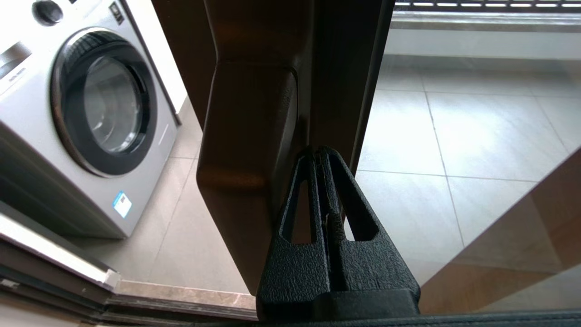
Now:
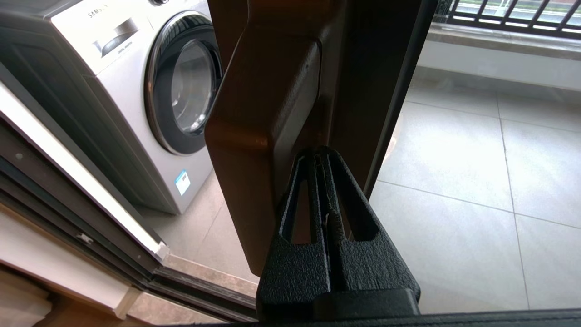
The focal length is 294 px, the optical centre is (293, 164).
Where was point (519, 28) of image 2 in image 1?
[426, 7]
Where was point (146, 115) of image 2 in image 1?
[61, 142]
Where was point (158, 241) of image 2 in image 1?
[105, 270]
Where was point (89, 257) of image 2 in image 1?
[18, 303]
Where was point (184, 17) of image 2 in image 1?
[89, 34]
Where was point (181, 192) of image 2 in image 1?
[123, 215]
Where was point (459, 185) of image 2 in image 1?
[396, 160]
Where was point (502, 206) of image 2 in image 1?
[435, 172]
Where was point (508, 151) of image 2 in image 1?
[435, 121]
